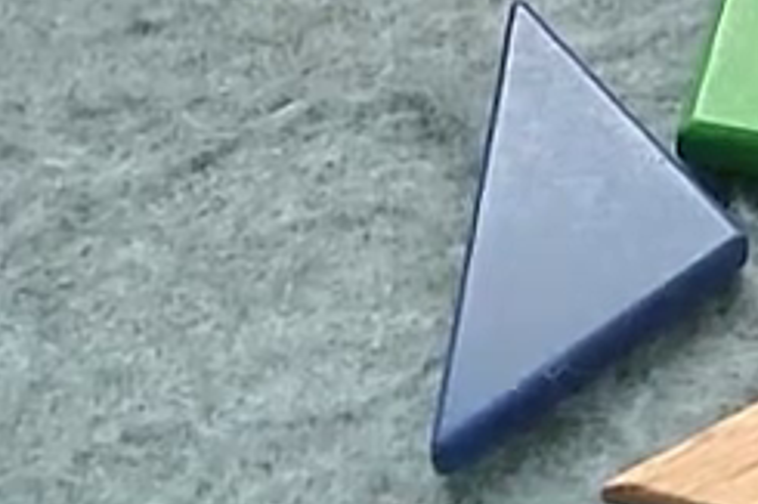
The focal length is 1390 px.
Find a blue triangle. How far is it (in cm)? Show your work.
Location: (598, 239)
Edge pixels: (471, 236), (727, 282)
Apparent span = sqrt((727 - 471)^2 + (282 - 236)^2) = 260 px
Real span: about 3.1 cm
Distance = focal length * real span / apparent span = 1390 * 3.1 / 260 = 16.6 cm
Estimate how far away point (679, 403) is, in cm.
17.0
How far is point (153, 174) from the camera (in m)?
0.20
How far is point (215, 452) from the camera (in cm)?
18.3
